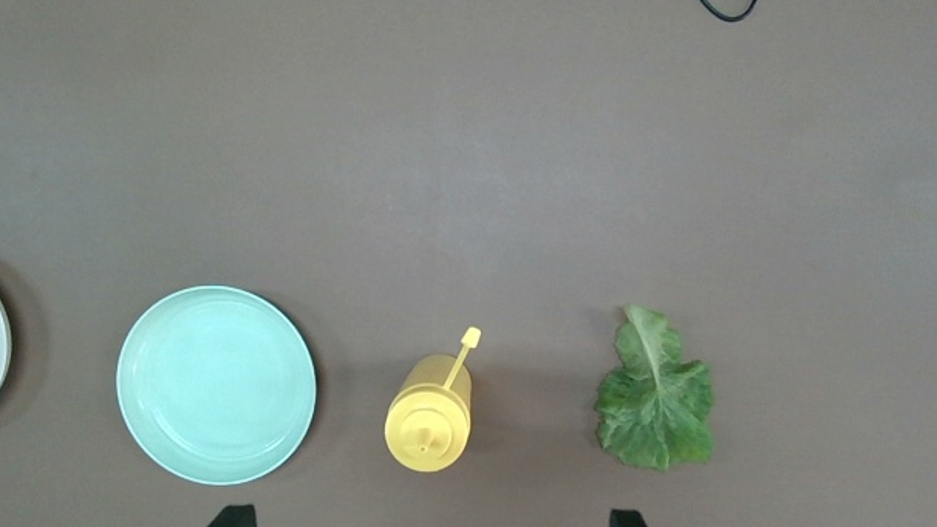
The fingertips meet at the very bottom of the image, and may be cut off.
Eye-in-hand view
Query: Where does the yellow squeeze bottle @ (429, 421) sit laterally compared with the fingertips?
Result: 22 millimeters to the left
Query: Is the lettuce leaf @ (654, 401) sitting left or right of the fingertips?
Result: Right
Query: In the direction the gripper is pointing, how far off is the lettuce leaf @ (654, 401)?
Result: 401 millimeters
